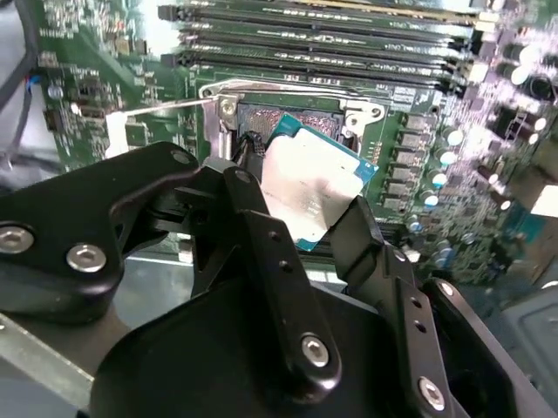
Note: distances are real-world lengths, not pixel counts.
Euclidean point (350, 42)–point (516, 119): 4 in
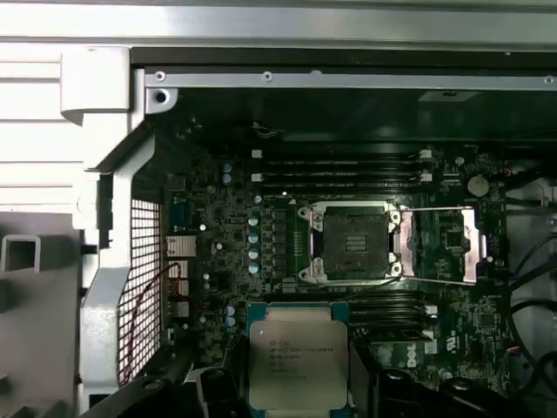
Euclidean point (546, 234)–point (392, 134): 8 in
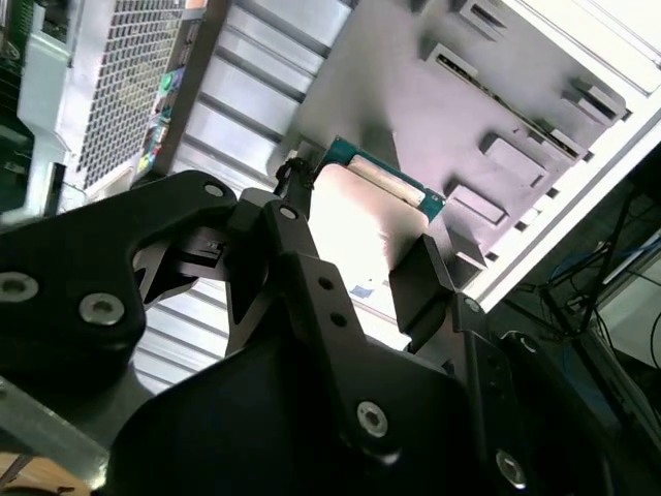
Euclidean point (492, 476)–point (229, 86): 13 in
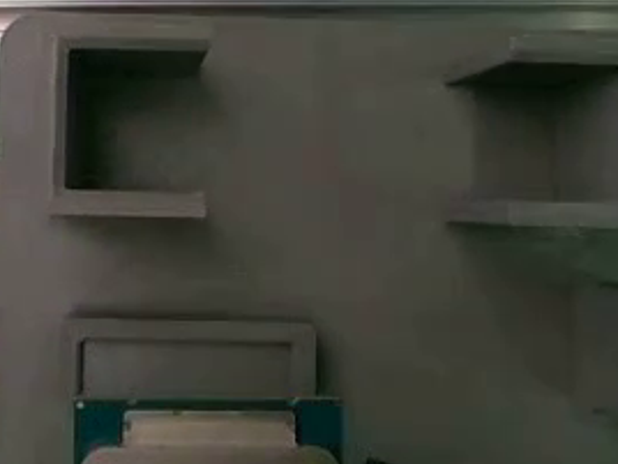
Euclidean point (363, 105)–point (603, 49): 2 in
